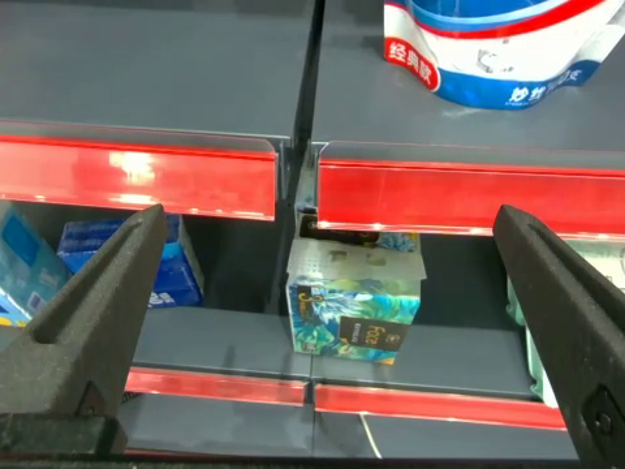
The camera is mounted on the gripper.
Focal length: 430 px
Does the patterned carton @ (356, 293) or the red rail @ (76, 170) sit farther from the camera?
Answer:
the patterned carton
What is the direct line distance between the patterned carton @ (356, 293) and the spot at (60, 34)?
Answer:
12.5 inches
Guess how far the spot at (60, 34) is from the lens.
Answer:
11.5 inches
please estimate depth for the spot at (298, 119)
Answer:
9.8 inches
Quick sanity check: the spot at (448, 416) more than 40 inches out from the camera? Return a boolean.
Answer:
false
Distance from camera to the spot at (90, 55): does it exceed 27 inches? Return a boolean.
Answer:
false
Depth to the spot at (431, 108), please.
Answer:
9.8 inches
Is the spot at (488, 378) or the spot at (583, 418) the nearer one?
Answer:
the spot at (583, 418)
